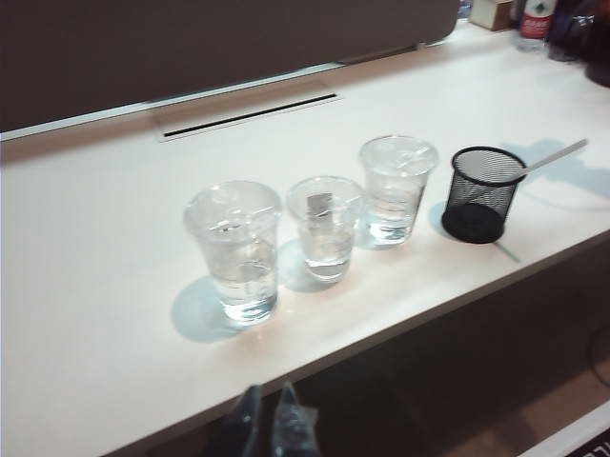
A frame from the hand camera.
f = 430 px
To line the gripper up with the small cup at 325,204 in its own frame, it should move 2.0 cm to the right and 13.3 cm down.
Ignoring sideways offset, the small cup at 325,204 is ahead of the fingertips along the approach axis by 37.9 cm.
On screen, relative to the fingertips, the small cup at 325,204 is higher.
